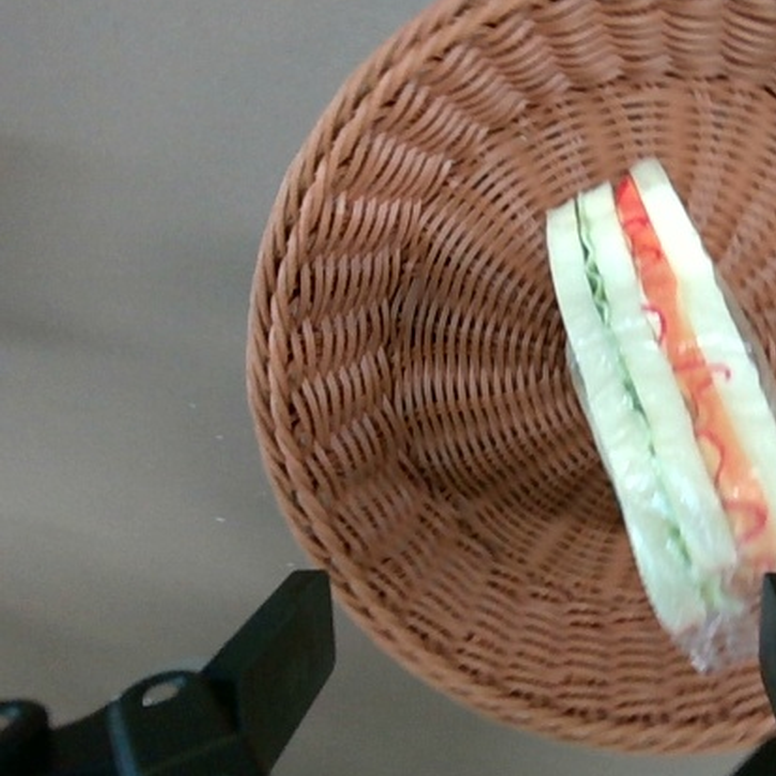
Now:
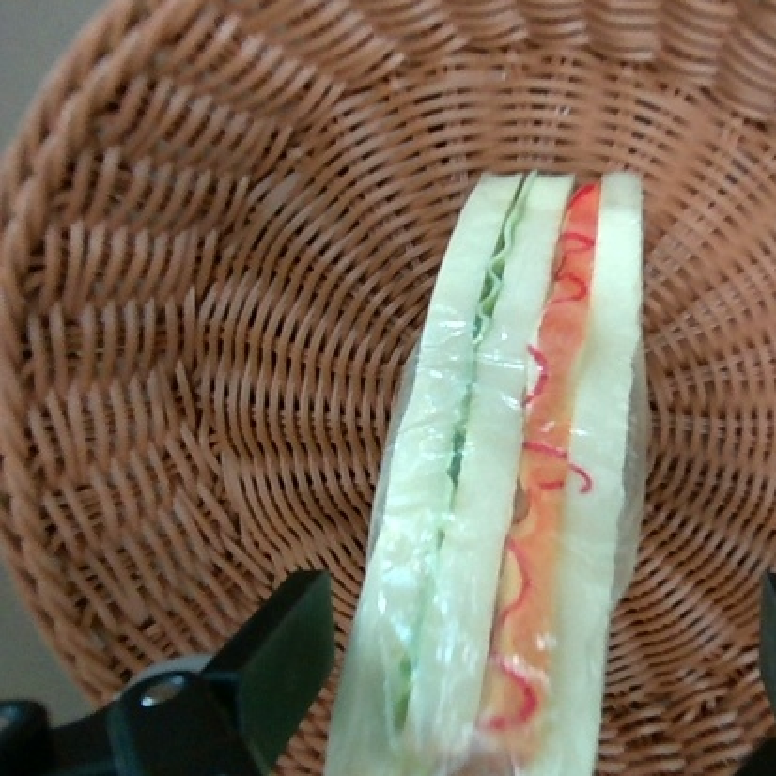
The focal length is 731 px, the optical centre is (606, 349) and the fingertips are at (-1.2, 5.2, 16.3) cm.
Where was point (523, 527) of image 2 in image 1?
[700, 418]
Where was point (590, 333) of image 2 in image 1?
[679, 277]
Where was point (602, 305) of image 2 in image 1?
[674, 256]
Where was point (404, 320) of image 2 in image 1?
[539, 341]
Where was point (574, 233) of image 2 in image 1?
[632, 219]
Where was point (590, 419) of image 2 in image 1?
[708, 330]
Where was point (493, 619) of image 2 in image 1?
[712, 479]
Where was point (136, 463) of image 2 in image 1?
[408, 531]
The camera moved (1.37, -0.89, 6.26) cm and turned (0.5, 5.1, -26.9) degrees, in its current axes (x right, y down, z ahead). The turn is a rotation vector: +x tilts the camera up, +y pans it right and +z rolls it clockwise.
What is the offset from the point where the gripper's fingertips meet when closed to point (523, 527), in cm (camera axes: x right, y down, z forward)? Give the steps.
Match in image 1: (700, 418)
Lens distortion: small
Corrected for the turn = (700, 418) rotated by (-0.5, -5.1, 26.9) degrees = (594, 444)
Parallax in y = 444 - 527 = -83 px
Pixels from centre = 444 - 349 = 95 px
Depth = (focal length * move down - pixels from centre * move ahead) / parallax = (731 * (-0.89) - 95 * 6.26) / (-83) = (-650.59 - 594.7) / (-83) = -1245.29 / (-83) = 15.0 cm
Right of the camera = (x - centre x) * depth / focal length = (523 - 606) * 15.0 / 731 = -1.7 cm
Down from the camera = (y - centre y) * depth / focal length = (527 - 349) * 15.0 / 731 = 3.7 cm
From the fingertips = (right, down, depth) - fingertips = (-1.7, 3.7, 15.0) - (-1.2, 5.2, 16.3) = (-0.5, -1.5, -1.3) cm
Between the fingers? maybe
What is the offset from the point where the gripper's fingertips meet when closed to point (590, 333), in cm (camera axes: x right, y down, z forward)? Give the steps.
Match in image 1: (679, 277)
Lens distortion: small
Corrected for the turn = (679, 277) rotated by (-0.5, -5.1, 26.9) degrees = (639, 309)
Parallax in x = 639 - 590 = 49 px
Pixels from centre = 639 - 606 = 33 px
Depth = (focal length * move right - pixels from centre * move ahead) / parallax = (731 * 1.37 - 33 * 6.26) / 49 = (1001.47 - 206.58) / 49 = 794.89 / 49 = 16.2 cm
Right of the camera = (x - centre x) * depth / focal length = (590 - 606) * 16.2 / 731 = -0.4 cm
Down from the camera = (y - centre y) * depth / focal length = (333 - 349) * 16.2 / 731 = -0.4 cm
From the fingertips = (right, down, depth) - fingertips = (-0.4, -0.4, 16.2) - (-1.2, 5.2, 16.3) = (0.8, -5.6, -0.1) cm
Between the fingers? no
